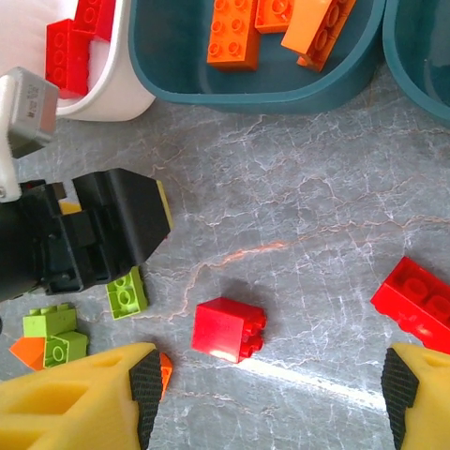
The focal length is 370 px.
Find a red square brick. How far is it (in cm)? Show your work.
Pixel: (229, 329)
Endpoints: (194, 320), (262, 339)
Size in the image = √((262 − 194)² + (339 − 320)²) = 71 px
Physical size ≈ 5.0 cm
Depth = focal length × physical size ÷ size in the image = 370 × 5.0 ÷ 71 = 26.1 cm
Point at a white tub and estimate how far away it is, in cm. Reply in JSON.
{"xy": [107, 98], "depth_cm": 25.9}
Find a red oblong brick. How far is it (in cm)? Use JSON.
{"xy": [438, 309], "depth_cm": 19.5}
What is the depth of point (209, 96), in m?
0.211
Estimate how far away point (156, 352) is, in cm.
8.9
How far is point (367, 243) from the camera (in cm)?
23.9
